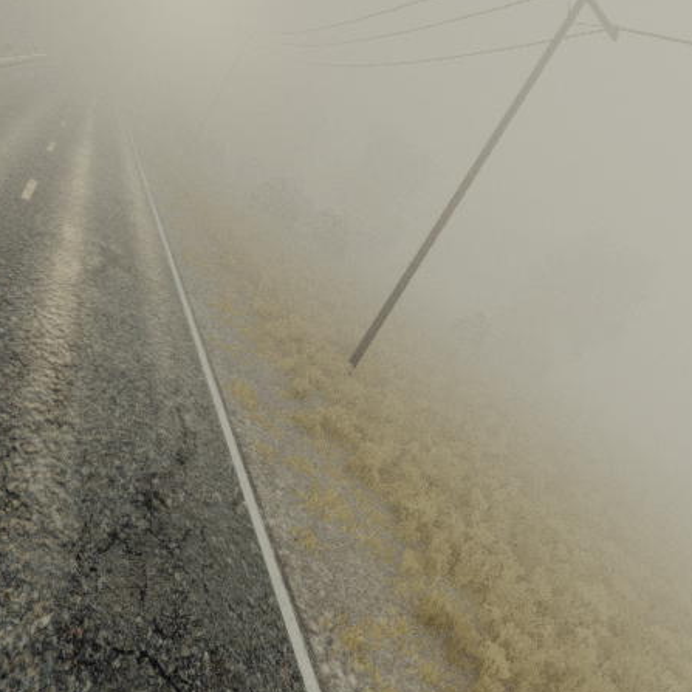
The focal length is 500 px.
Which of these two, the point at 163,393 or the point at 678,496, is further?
the point at 678,496

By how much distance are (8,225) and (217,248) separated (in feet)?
33.6

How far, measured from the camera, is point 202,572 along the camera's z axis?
5526 mm

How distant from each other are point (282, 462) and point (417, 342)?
16.8 m

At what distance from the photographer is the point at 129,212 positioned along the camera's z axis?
17676 mm

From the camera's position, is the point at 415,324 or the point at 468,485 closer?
the point at 468,485

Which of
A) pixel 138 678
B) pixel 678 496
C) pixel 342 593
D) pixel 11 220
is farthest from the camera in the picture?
pixel 678 496

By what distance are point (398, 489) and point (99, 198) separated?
13912 millimetres

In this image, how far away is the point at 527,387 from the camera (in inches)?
1305

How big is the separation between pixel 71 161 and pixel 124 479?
1741cm

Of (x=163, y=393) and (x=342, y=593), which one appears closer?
(x=342, y=593)

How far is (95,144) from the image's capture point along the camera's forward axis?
2574cm

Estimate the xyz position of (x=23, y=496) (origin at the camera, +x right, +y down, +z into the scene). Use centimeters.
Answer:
(-310, 148, 527)

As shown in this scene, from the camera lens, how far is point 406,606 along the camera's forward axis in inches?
275

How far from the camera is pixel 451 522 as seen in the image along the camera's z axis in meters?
9.51

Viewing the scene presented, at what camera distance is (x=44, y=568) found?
15.3 ft

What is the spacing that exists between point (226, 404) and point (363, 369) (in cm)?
702

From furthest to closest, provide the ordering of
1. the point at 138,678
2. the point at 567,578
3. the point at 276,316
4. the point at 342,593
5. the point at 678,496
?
the point at 678,496 > the point at 276,316 > the point at 567,578 > the point at 342,593 > the point at 138,678

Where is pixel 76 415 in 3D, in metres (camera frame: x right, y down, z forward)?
(-3.37, 0.90, 6.78)

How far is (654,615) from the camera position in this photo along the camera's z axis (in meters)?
10.8

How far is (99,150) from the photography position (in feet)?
81.9

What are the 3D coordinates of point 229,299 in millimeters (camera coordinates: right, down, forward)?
(-3384, -1387, 15531)
